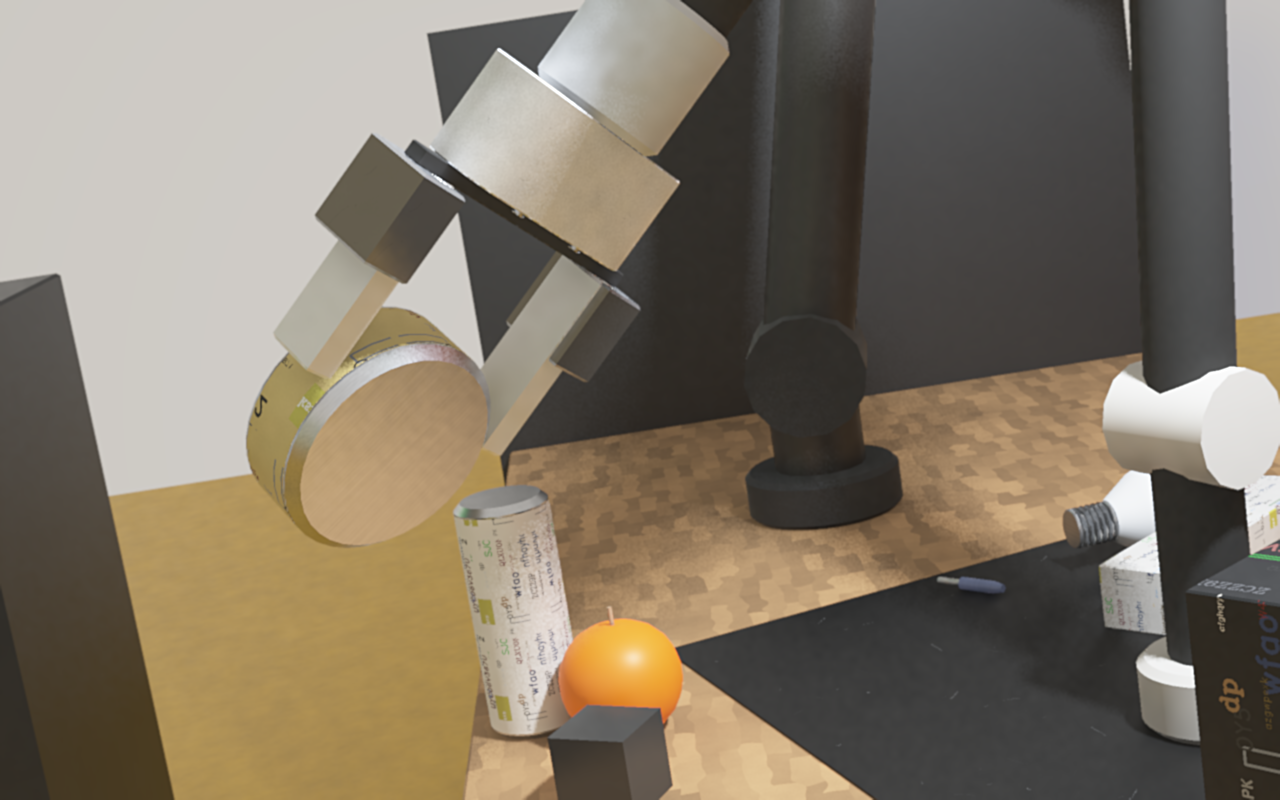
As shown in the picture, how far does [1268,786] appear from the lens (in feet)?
2.137

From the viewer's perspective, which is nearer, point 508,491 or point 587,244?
point 587,244

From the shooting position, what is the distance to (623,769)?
914 mm

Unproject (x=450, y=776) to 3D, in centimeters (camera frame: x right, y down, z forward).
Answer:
(-30.6, 60.8, 304.5)

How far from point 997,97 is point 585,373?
1087 millimetres

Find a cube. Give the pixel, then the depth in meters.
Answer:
(611,754), 0.915 meters

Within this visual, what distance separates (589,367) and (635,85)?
119 millimetres

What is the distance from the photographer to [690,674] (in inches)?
43.60

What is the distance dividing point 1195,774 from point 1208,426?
16.2 cm

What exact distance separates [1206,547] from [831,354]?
47.3 centimetres

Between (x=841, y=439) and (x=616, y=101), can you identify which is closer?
(x=616, y=101)

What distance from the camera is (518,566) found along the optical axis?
1.022 meters

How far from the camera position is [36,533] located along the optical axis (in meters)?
2.122

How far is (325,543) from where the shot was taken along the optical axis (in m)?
0.670

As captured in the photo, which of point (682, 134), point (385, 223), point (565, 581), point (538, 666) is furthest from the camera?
point (682, 134)

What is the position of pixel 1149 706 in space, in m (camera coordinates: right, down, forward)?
(0.248, 0.149, 0.919)

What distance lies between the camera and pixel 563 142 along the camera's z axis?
0.632 metres

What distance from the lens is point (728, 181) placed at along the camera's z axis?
171.0cm
